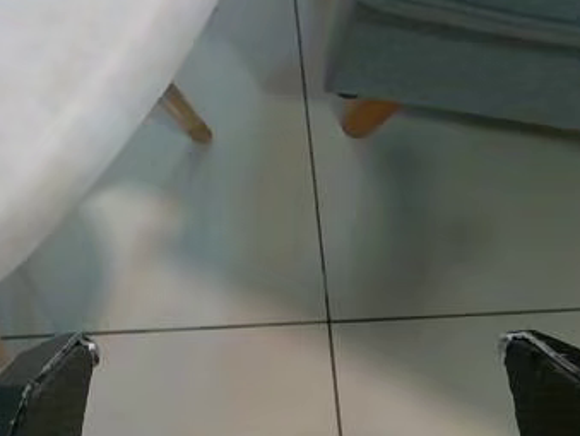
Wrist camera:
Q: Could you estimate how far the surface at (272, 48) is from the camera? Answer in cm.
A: 98.3 centimeters
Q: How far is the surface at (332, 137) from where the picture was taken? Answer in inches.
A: 37.2 inches
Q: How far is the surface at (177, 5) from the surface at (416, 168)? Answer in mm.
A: 542 millimeters
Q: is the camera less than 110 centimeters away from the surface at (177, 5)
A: yes
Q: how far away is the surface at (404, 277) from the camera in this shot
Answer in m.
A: 0.883 meters
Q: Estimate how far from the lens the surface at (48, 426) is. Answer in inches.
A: 3.4 inches
